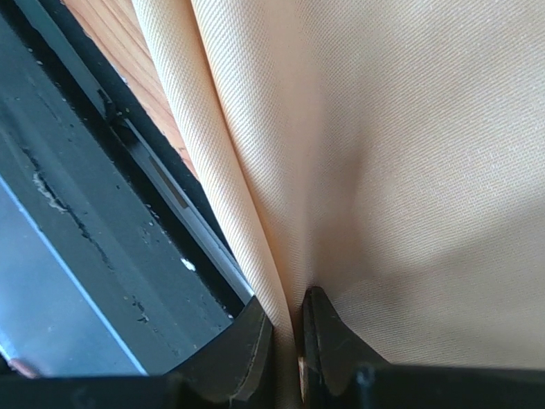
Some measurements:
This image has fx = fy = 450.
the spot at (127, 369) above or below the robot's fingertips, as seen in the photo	below
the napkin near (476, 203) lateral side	right
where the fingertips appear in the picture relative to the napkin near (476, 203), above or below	below
